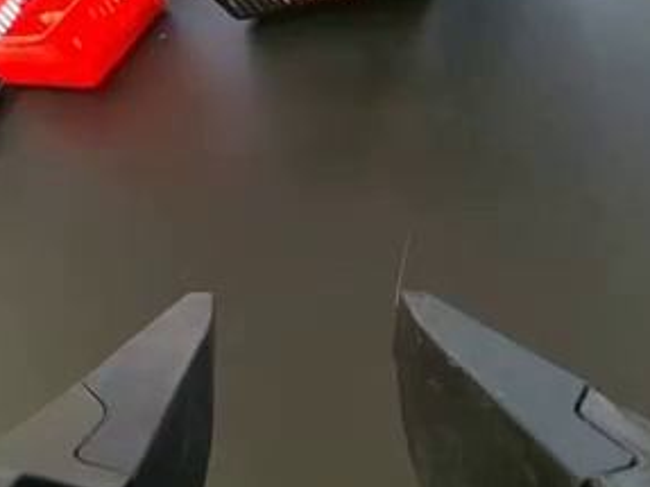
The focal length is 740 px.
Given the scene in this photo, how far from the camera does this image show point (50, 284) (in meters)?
0.367

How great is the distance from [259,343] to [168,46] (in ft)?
0.880

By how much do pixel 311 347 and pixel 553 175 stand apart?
0.107 m

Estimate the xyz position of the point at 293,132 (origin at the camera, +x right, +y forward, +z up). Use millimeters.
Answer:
(-16, 360, 55)

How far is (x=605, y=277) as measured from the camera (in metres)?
0.244

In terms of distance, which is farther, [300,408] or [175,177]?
[175,177]

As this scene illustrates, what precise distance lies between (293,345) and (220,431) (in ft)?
0.135

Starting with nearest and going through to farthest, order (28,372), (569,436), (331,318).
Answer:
(569,436)
(331,318)
(28,372)

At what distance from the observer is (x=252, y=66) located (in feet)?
1.362

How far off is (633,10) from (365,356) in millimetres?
181

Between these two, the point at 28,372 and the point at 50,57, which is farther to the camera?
the point at 50,57

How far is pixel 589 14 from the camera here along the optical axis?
0.322 meters

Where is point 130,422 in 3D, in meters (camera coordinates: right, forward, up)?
(-0.018, 0.067, -0.017)

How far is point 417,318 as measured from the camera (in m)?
0.096

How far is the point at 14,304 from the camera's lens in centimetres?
37.0

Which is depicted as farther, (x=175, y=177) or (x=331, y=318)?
(x=175, y=177)

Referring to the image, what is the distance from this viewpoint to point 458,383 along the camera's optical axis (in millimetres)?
82

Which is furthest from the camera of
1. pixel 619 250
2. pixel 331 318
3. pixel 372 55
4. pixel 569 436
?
pixel 372 55

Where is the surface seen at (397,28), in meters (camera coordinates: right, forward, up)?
(0.036, 0.376, 0.109)

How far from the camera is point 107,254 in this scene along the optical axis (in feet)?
1.186

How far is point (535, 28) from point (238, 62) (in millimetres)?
169

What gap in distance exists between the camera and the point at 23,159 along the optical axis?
1.535ft

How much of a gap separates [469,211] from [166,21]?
0.313 m
